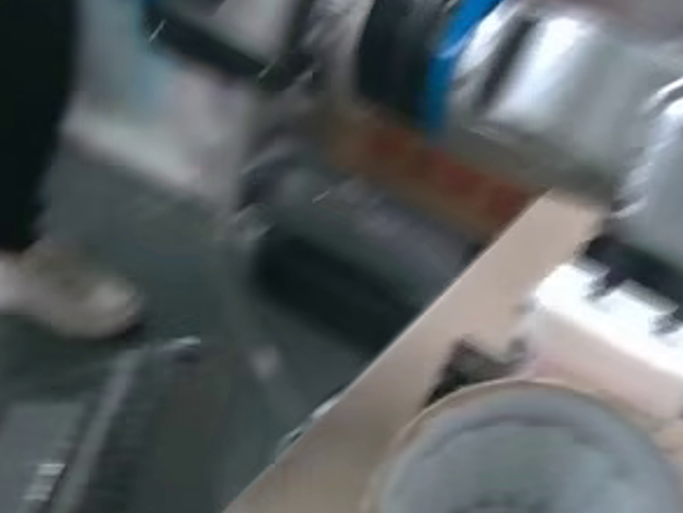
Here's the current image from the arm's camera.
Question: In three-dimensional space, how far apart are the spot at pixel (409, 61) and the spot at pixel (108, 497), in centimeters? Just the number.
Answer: 28.1

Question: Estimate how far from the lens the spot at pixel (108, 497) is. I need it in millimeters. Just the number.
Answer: 68

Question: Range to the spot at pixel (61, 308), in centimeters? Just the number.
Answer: 127.8

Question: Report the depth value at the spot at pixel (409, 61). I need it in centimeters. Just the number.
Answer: 33.2

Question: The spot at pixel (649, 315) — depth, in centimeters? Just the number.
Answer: 27.3

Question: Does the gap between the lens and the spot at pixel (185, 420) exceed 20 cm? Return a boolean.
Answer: False

